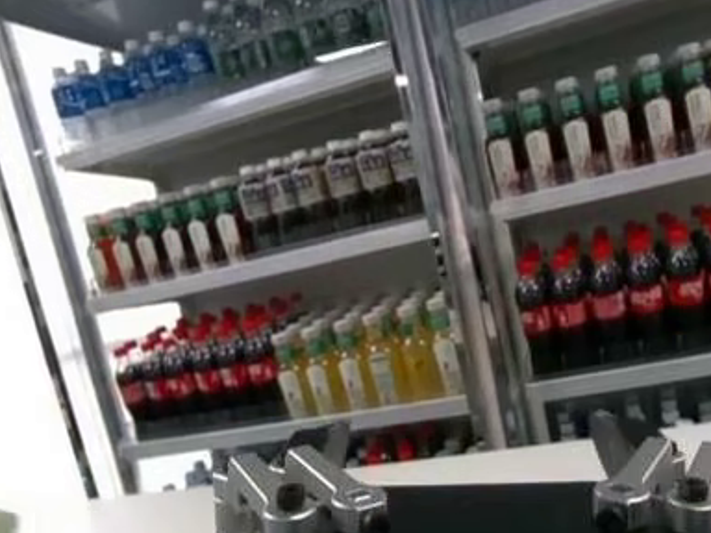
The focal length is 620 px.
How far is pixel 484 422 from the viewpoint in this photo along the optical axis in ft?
3.561

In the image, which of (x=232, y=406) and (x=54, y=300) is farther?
(x=54, y=300)

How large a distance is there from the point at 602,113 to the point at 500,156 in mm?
204

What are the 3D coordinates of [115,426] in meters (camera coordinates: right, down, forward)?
(-0.867, 0.593, 2.398)

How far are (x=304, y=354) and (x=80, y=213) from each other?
1350mm

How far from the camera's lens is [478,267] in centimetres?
107.9

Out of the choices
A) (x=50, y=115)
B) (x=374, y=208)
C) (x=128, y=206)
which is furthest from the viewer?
(x=50, y=115)

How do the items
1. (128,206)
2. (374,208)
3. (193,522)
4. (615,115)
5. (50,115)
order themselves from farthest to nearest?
(50,115) > (128,206) > (374,208) > (615,115) > (193,522)

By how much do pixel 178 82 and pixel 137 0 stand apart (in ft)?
1.351

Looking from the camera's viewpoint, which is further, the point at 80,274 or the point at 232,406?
the point at 80,274

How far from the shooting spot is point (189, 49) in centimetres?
143.1

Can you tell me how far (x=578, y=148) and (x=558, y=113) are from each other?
86 mm

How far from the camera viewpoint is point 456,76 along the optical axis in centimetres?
112.8

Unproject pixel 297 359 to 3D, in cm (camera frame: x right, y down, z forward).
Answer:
(-12.0, 20.4, 136.1)

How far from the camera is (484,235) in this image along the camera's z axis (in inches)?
45.03

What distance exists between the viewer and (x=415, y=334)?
125.0 centimetres

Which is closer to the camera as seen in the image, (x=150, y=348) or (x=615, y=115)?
(x=615, y=115)

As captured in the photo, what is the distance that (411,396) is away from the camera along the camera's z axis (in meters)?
1.257

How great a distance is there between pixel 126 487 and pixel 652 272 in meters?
2.091

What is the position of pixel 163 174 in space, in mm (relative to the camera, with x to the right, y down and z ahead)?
(-524, -253, 1844)

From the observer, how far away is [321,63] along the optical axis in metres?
1.332

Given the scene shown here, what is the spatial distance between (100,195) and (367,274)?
1152mm

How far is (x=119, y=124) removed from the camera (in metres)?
1.547
